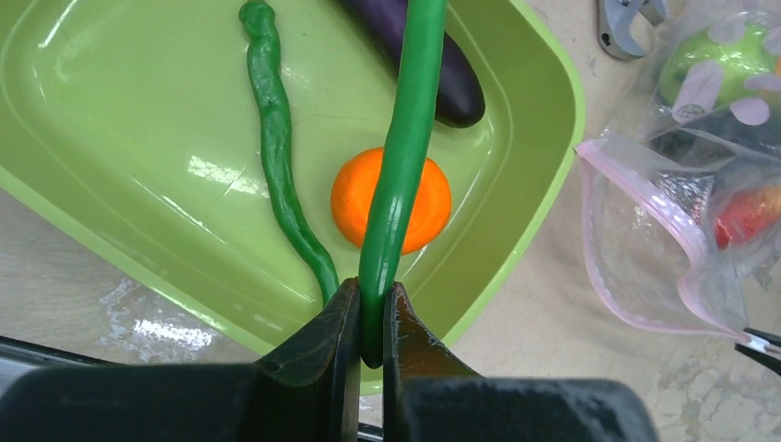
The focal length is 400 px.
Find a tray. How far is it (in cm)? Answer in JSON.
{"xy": [84, 138], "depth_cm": 26.3}
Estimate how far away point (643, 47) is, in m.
0.392
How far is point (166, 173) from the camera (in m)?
0.278
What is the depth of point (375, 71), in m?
0.318
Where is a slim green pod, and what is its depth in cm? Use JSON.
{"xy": [406, 138], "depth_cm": 13.9}
